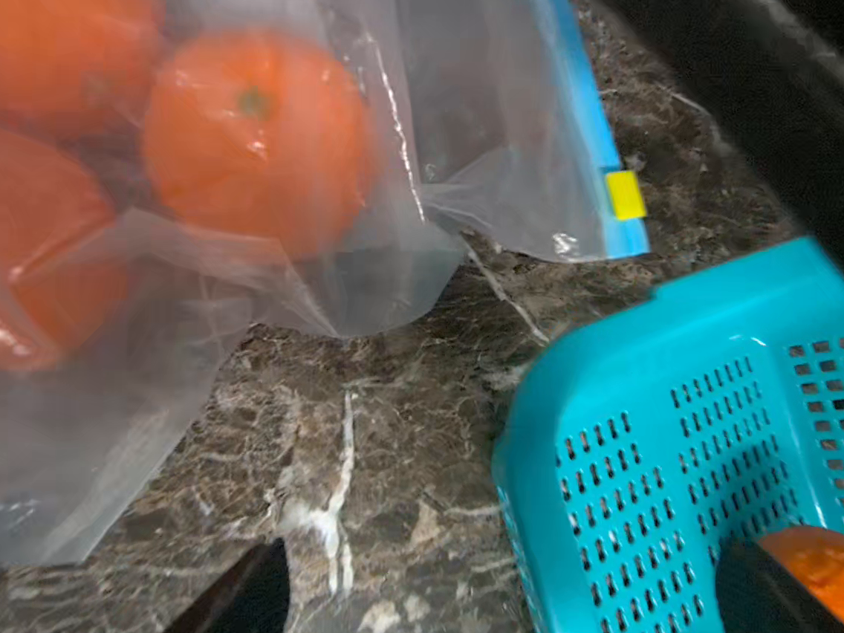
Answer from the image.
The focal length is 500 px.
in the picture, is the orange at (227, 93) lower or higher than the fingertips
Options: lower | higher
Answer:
higher
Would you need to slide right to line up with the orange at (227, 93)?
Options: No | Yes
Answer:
No
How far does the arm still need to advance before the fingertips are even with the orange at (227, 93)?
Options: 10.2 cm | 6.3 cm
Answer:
10.2 cm
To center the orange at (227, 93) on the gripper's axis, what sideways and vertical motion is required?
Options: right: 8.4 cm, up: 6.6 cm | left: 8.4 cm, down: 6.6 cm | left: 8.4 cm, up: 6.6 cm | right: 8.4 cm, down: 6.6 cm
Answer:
left: 8.4 cm, up: 6.6 cm
